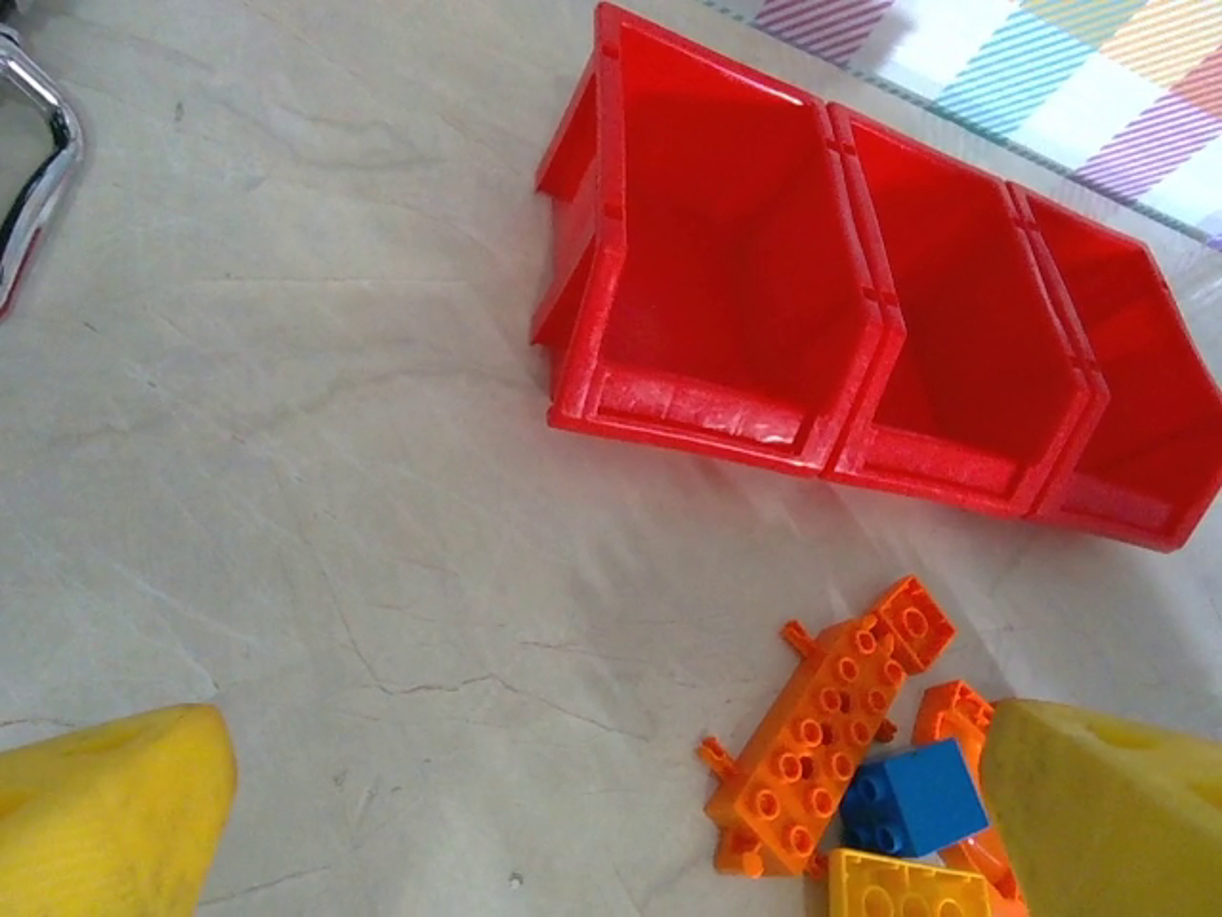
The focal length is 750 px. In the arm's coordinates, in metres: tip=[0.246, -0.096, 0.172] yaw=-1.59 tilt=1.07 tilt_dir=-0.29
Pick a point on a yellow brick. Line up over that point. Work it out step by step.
Yellow brick: at (898, 889)
Going straight down, the gripper lands at: (368, 843)
Error right in the picture ≈ 0.173 m
Error up in the picture ≈ -0.011 m
Picture right, in the arm's axes = (cos(yaw), sin(yaw)) = (cos(-1.59), sin(-1.59)) = (-0.019, -1.000)
Picture up, in the arm's axes = (-sin(yaw), cos(yaw)) = (1.000, -0.019)
Move = error right × picture right + error up × picture up = 0.173 × (-0.019, -1.000) + (-0.011) × (1.000, -0.019) = (-0.014, -0.173) m
New position = tip + move = (0.246, -0.096) + (-0.014, -0.173) = (0.232, -0.269) m
Distance to move = √((-0.014)² + (-0.173)²) = 0.174 m
Lined up to begin with (within 0.02 m)? 0.174 ≥ 0.02, so no
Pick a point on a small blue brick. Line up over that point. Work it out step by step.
Small blue brick: at (921, 803)
Going straight down, the gripper lands at: (368, 843)
Error right in the picture ≈ 0.179 m
Error up in the picture ≈ 0.015 m
Picture right, in the arm's axes = (cos(yaw), sin(yaw)) = (cos(-1.59), sin(-1.59)) = (-0.019, -1.000)
Picture up, in the arm's axes = (-sin(yaw), cos(yaw)) = (1.000, -0.019)
Move = error right × picture right + error up × picture up = 0.179 × (-0.019, -1.000) + 0.015 × (1.000, -0.019) = (0.012, -0.179) m
New position = tip + move = (0.246, -0.096) + (0.012, -0.179) = (0.258, -0.275) m
Distance to move = √(0.012² + (-0.179)²) = 0.179 m
Lined up to begin with (within 0.02 m)? 0.179 ≥ 0.02, so no
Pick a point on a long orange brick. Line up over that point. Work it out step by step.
Long orange brick: at (821, 736)
Going straight down, the gripper lands at: (368, 843)
Error right in the picture ≈ 0.152 m
Error up in the picture ≈ 0.038 m
Picture right, in the arm's axes = (cos(yaw), sin(yaw)) = (cos(-1.59), sin(-1.59)) = (-0.019, -1.000)
Picture up, in the arm's axes = (-sin(yaw), cos(yaw)) = (1.000, -0.019)
Move = error right × picture right + error up × picture up = 0.152 × (-0.019, -1.000) + 0.038 × (1.000, -0.019) = (0.035, -0.153) m
New position = tip + move = (0.246, -0.096) + (0.035, -0.153) = (0.281, -0.249) m
Distance to move = √(0.035² + (-0.153)²) = 0.157 m
Lined up to begin with (within 0.02 m)? 0.157 ≥ 0.02, so no
